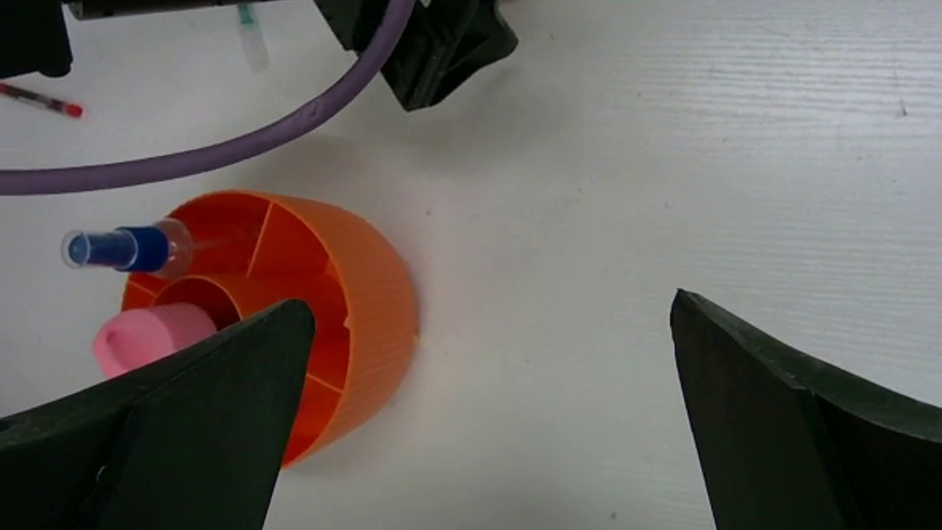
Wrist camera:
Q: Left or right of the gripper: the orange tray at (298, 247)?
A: Left, as far as I can tell.
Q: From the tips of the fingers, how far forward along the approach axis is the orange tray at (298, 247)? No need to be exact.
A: Still 0.14 metres.
